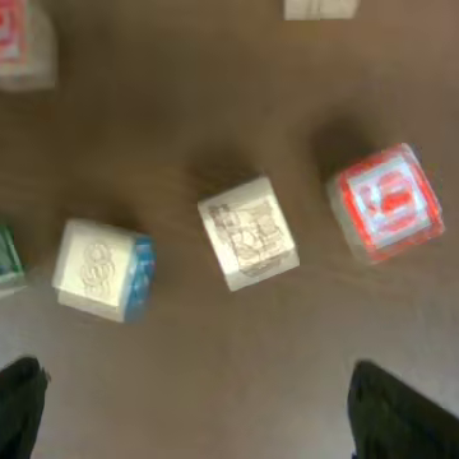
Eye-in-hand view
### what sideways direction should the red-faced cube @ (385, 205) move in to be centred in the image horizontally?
Left.

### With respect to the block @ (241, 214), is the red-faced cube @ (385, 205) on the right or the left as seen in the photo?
Right.

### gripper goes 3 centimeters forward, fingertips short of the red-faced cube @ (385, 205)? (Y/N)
Y.

